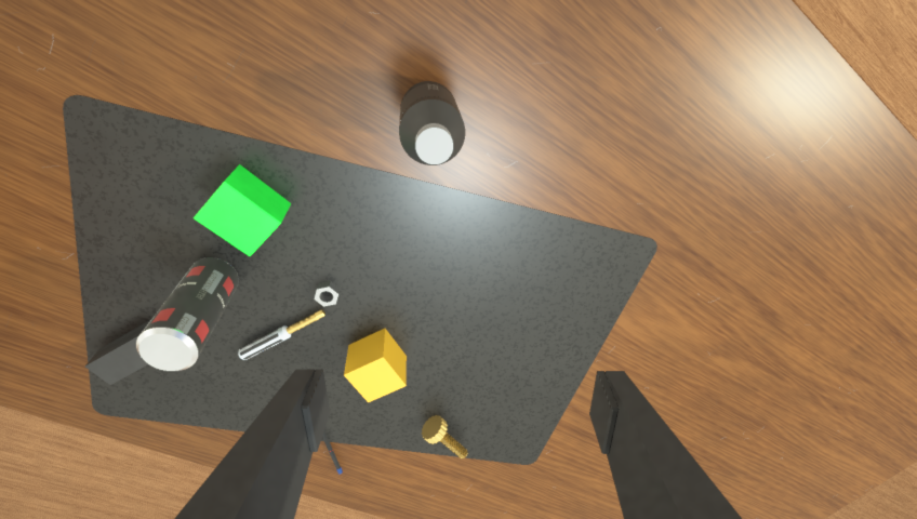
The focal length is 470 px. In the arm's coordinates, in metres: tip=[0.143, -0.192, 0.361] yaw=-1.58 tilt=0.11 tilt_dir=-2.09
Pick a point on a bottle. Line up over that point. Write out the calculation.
Bottle: at (430, 123)
Spot straight below the gripper: (425, 116)
Gap right in the picture ≈ 0.005 m
Gap up in the picture ≈ -0.003 m
Picture right, in the arm's axes = (cos(yaw), sin(yaw)) = (cos(-1.58), sin(-1.58)) = (-0.009, -1.000)
Picture up, in the arm's axes = (-sin(yaw), cos(yaw)) = (1.000, -0.009)
Move = gap right * picture right + gap up * picture up = 0.005 * (-0.009, -1.000) + (-0.003) * (1.000, -0.009) = (-0.003, -0.005) m
New position = tip + move = (0.143, -0.192) + (-0.003, -0.005) = (0.140, -0.197) m
Length of the move = sqrt((-0.003)^2 + (-0.005)^2) = 0.006 m
Lined up before moving (within 0.02 m)? 0.006 < 0.02, so yes
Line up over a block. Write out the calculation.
Block: at (243, 211)
Spot straight below the gripper: (425, 116)
Gap right in the picture ≈ -0.178 m
Gap up in the picture ≈ -0.099 m
Picture right, in the arm's axes = (cos(yaw), sin(yaw)) = (cos(-1.58), sin(-1.58)) = (-0.009, -1.000)
Picture up, in the arm's axes = (-sin(yaw), cos(yaw)) = (1.000, -0.009)
Move = gap right * picture right + gap up * picture up = -0.178 * (-0.009, -1.000) + (-0.099) * (1.000, -0.009) = (-0.097, 0.179) m
New position = tip + move = (0.143, -0.192) + (-0.097, 0.179) = (0.046, -0.013) m
Length of the move = sqrt((-0.097)^2 + 0.179^2) = 0.204 m
Lined up before moving (within 0.02 m)? 0.204 >= 0.02, so no
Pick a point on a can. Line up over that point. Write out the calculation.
Can: at (188, 316)
Spot straight below the gripper: (425, 116)
Gap right in the picture ≈ -0.230 m
Gap up in the picture ≈ -0.180 m
Picture right, in the arm's axes = (cos(yaw), sin(yaw)) = (cos(-1.58), sin(-1.58)) = (-0.009, -1.000)
Picture up, in the arm's axes = (-sin(yaw), cos(yaw)) = (1.000, -0.009)
Move = gap right * picture right + gap up * picture up = -0.230 * (-0.009, -1.000) + (-0.180) * (1.000, -0.009) = (-0.178, 0.232) m
New position = tip + move = (0.143, -0.192) + (-0.178, 0.232) = (-0.035, 0.040) m
Length of the move = sqrt((-0.178)^2 + 0.232^2) = 0.292 m
Lined up before moving (within 0.02 m)? 0.292 >= 0.02, so no
